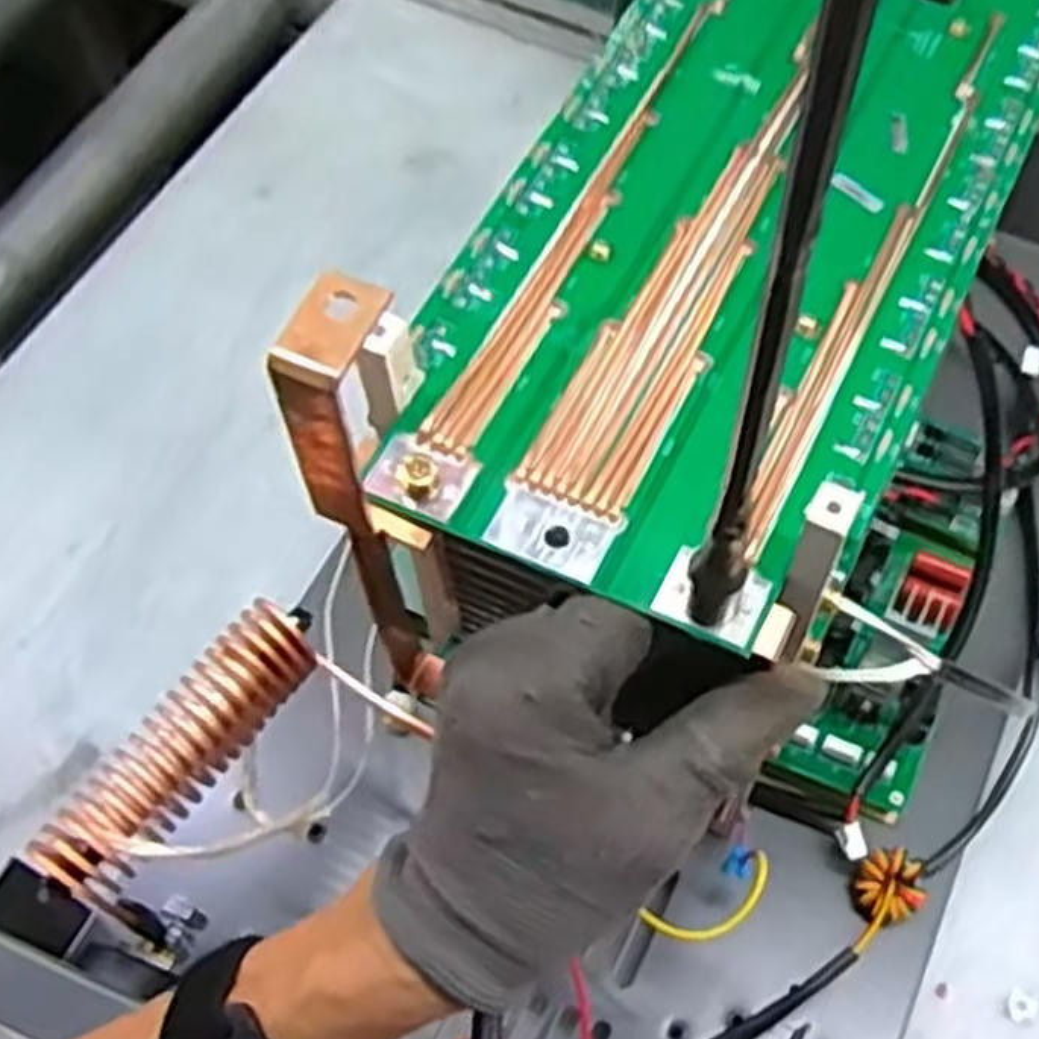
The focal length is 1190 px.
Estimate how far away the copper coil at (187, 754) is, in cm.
41.2
